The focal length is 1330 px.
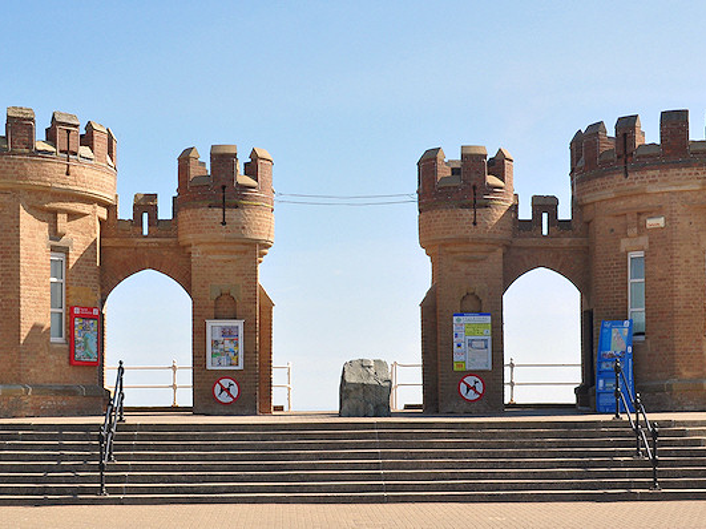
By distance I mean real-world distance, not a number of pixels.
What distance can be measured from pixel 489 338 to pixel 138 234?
23.6 feet

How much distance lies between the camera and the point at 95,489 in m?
18.5

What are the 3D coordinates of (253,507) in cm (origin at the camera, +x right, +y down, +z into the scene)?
(-134, 325, 1775)

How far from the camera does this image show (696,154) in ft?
81.3

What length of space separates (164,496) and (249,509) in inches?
58.7

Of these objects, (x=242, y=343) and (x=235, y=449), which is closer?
(x=235, y=449)

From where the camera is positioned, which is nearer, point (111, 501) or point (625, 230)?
point (111, 501)

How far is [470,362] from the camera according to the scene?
2579cm

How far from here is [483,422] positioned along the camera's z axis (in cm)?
2057

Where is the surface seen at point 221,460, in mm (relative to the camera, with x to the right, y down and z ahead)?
(-1923, 2866, 19371)

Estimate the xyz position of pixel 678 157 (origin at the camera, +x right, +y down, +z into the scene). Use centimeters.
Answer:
(607, -200, 2480)

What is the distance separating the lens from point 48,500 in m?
18.1

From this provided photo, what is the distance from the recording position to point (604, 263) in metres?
25.7

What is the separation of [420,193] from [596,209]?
351 centimetres

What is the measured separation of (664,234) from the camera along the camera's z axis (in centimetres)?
2489

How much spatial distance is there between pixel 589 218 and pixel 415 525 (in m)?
11.7

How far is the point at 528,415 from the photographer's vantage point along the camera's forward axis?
78.1ft

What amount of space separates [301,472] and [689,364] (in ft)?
29.8

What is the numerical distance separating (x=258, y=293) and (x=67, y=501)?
29.0 feet

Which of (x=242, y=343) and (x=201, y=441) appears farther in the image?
(x=242, y=343)

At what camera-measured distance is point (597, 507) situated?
1763 cm
